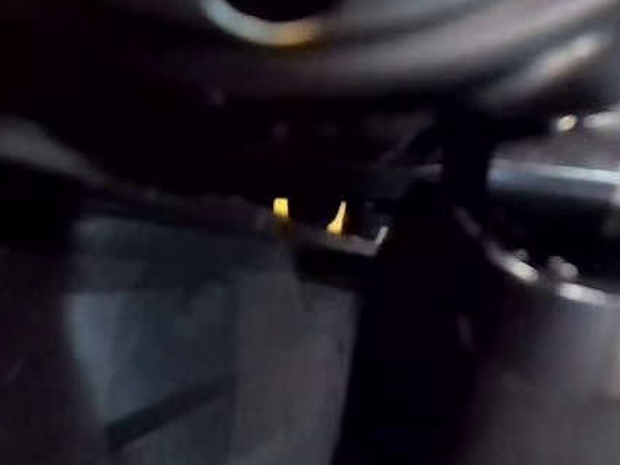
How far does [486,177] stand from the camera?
54 millimetres

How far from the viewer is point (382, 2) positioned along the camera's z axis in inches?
1.70

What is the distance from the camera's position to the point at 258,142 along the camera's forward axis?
62 mm

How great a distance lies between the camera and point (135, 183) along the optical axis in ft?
0.233

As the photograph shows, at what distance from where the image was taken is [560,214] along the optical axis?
5.3 centimetres

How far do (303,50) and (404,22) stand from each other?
0.010 metres

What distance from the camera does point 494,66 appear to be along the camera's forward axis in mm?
48

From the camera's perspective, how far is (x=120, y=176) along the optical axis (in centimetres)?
6.8

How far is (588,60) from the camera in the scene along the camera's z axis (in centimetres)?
5.0

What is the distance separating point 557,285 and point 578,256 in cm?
1.0

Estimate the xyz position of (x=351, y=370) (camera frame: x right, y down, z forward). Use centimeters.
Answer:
(0.7, 2.4, 7.3)

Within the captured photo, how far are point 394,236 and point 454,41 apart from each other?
0.030 m

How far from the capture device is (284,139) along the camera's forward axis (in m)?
0.061

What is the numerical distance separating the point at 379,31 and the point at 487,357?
37 millimetres

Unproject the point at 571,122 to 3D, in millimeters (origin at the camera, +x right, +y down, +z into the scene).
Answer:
(32, -13, 57)

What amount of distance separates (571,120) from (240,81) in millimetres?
41

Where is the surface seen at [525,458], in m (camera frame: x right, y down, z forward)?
(0.024, 0.026, 0.049)
